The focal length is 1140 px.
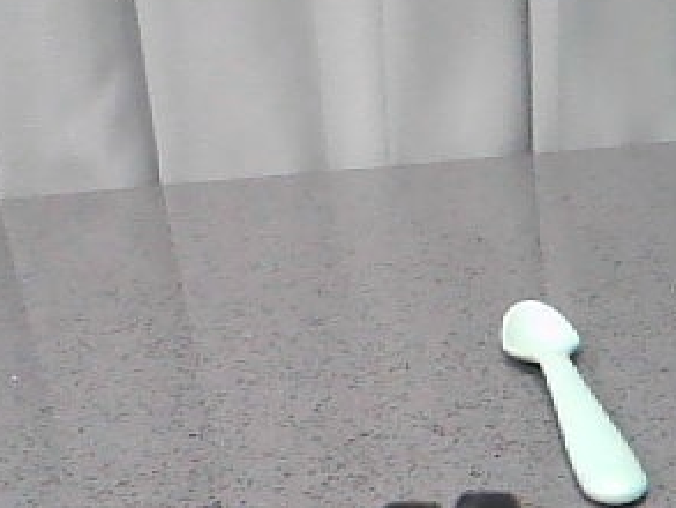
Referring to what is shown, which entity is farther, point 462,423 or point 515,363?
point 515,363

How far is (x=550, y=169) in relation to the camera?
775mm

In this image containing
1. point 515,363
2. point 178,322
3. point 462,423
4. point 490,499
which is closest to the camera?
point 490,499

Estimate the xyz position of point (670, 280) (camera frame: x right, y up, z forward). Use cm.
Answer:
(16.3, -1.3, 54.9)

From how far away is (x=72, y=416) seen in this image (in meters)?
0.478

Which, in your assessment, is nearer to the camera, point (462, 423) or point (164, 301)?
point (462, 423)

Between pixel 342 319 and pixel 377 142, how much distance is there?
0.315 metres

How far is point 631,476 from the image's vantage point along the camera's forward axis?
364mm

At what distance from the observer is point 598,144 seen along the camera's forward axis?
82.8 cm

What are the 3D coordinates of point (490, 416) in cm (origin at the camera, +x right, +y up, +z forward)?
(5.8, -6.2, 43.2)

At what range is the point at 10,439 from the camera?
1.527ft

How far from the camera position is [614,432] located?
39.0 cm

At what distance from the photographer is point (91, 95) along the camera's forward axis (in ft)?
2.743

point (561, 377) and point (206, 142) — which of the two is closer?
point (561, 377)

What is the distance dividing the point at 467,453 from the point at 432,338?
4.47 inches

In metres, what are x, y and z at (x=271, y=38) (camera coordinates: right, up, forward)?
(-0.047, 0.153, 0.824)

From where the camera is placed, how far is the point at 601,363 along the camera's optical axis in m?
0.468

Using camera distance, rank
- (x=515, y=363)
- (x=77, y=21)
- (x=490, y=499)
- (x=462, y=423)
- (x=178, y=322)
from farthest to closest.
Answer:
(x=77, y=21)
(x=178, y=322)
(x=515, y=363)
(x=462, y=423)
(x=490, y=499)

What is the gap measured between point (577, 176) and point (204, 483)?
0.424 meters

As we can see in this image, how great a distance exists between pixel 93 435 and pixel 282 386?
7.8 centimetres

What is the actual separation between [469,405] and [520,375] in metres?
0.032

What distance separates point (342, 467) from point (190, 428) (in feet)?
0.250

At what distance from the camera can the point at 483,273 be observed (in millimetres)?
592
